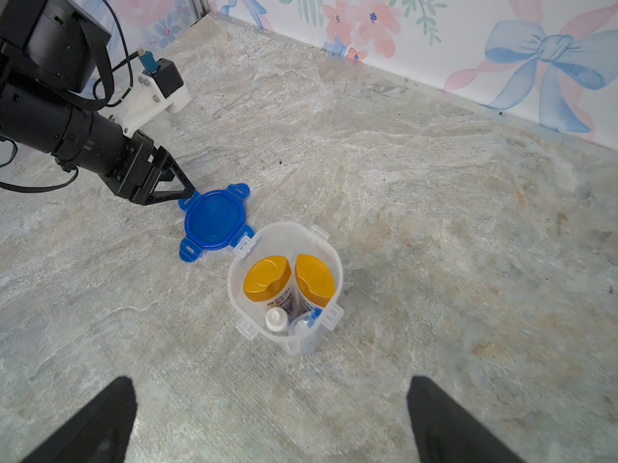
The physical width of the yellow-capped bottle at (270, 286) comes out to 0.04 metres.
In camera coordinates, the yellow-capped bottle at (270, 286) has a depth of 0.23 metres.
